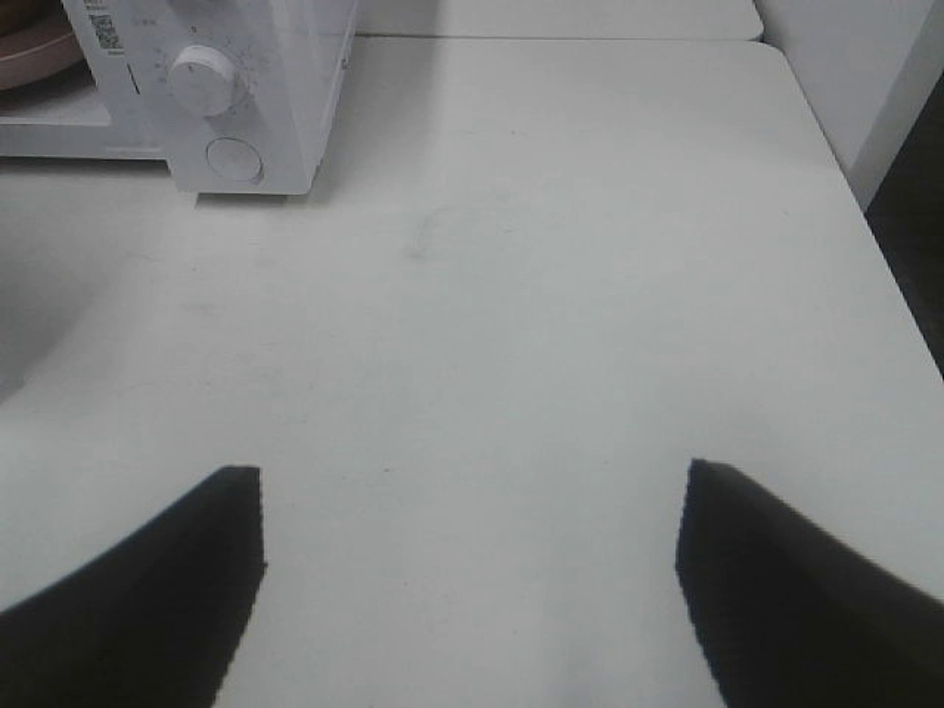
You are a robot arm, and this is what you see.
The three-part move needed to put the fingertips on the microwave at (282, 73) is 0.11 meters to the left, 0.06 meters up and 0.37 meters forward.
